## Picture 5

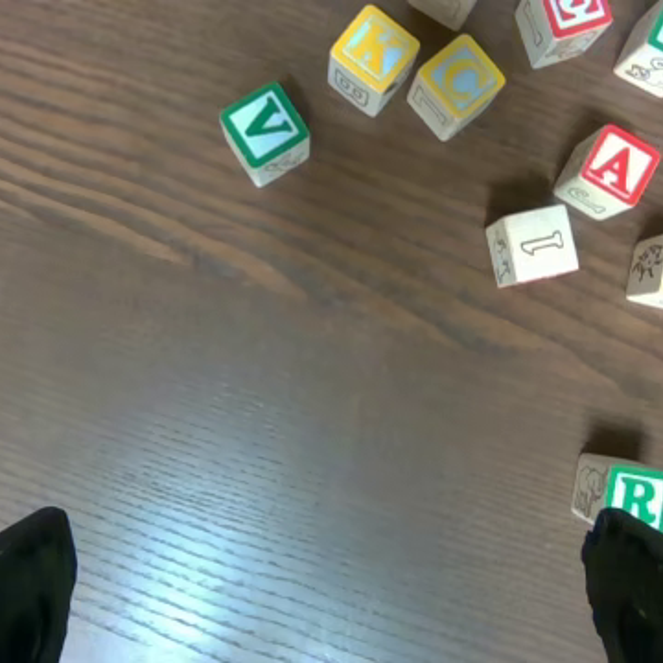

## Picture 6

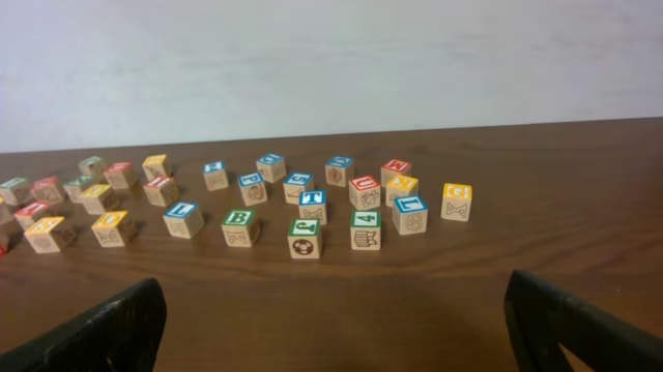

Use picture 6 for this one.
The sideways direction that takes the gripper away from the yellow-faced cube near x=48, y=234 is right.
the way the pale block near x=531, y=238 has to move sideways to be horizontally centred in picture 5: left.
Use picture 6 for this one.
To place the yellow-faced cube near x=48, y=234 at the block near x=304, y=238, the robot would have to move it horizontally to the right in the image.
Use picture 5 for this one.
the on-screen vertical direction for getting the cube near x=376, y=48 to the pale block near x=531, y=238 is down
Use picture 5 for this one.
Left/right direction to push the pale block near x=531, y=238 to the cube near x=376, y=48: left.
